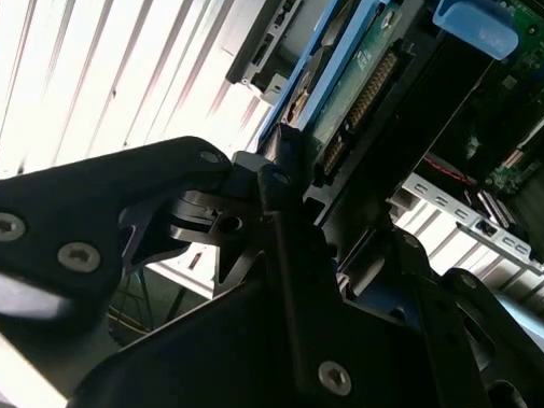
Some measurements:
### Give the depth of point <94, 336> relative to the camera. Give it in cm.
7.0 cm

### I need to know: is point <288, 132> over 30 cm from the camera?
no

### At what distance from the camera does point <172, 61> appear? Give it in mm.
517 mm

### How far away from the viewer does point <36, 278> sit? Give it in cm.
6.5 cm

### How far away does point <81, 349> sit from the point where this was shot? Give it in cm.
6.8 cm

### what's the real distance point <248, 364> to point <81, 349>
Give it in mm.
26 mm

